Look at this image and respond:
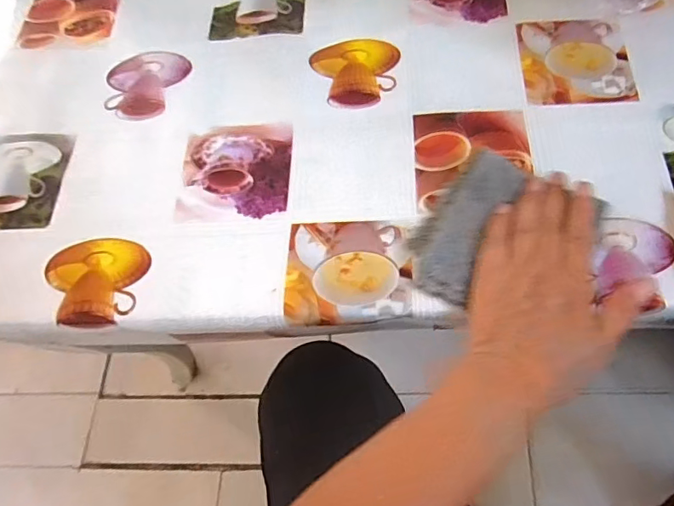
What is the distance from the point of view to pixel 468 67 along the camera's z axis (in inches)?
17.66

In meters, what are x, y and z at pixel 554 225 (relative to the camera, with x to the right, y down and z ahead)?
(0.161, -0.020, 0.353)

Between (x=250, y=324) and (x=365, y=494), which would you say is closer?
(x=365, y=494)

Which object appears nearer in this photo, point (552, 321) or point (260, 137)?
point (552, 321)

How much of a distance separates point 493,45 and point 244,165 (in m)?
0.261

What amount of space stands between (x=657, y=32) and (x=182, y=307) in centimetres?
49.3

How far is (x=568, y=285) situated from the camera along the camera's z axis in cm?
32.8

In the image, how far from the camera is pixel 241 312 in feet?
1.319

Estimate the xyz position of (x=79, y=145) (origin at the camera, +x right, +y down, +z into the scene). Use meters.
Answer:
(-0.237, -0.102, 0.486)

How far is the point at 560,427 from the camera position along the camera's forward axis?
0.818 metres

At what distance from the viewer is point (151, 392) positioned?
0.923m

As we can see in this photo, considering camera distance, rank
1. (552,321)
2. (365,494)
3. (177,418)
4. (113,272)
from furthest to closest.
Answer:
1. (177,418)
2. (113,272)
3. (552,321)
4. (365,494)

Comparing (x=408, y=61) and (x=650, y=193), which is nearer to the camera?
(x=650, y=193)

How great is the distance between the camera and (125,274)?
430 millimetres

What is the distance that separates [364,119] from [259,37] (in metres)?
0.153

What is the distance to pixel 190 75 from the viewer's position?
19.64 inches

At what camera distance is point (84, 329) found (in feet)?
1.407

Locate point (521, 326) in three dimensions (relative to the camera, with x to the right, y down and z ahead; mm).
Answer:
(122, 48, 323)

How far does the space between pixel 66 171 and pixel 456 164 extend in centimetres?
35.2

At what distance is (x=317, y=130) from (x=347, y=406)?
288mm

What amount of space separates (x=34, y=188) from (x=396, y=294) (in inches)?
13.40

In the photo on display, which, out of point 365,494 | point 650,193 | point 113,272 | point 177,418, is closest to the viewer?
point 365,494

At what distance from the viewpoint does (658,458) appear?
0.773 metres
